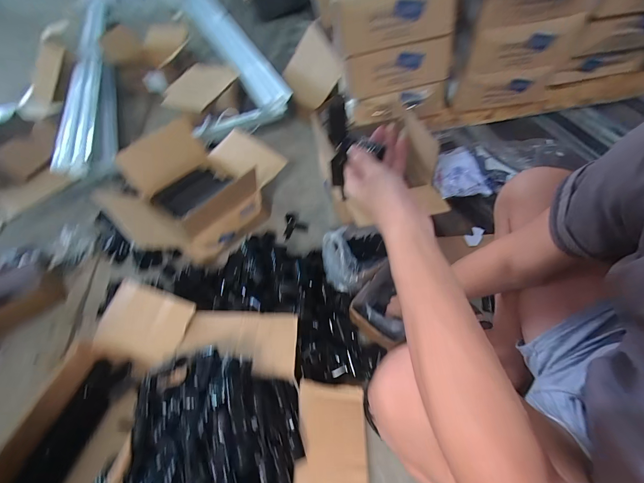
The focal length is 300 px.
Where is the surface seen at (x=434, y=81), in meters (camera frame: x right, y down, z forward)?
(0.357, -0.511, 0.940)

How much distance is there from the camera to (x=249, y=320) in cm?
67.0

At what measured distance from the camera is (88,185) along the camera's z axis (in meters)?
1.14

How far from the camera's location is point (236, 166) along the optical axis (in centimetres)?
102.5

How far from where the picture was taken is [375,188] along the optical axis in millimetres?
308

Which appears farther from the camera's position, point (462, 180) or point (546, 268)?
point (462, 180)

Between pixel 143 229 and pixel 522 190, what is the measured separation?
34.30 inches

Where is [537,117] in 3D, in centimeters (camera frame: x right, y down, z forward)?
(83.0, -47.7, 113.8)

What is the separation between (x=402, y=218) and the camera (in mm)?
294

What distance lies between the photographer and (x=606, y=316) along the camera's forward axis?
0.43 m

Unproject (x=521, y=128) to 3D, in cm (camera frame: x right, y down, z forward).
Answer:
(78.3, -44.4, 115.7)

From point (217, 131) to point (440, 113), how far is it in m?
0.84

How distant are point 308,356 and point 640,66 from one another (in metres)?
1.49

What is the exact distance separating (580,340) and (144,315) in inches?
32.82

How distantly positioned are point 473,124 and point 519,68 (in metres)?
0.23

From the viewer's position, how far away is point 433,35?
0.83 metres

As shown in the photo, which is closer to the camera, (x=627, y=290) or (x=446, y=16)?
(x=627, y=290)

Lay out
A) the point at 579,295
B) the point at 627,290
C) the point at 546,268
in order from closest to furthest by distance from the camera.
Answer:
the point at 627,290, the point at 546,268, the point at 579,295

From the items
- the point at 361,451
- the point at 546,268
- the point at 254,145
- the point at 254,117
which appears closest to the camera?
the point at 546,268

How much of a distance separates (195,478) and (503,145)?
112.1cm

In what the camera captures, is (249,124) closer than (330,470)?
No

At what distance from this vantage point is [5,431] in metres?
0.69

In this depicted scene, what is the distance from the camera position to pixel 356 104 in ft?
3.21
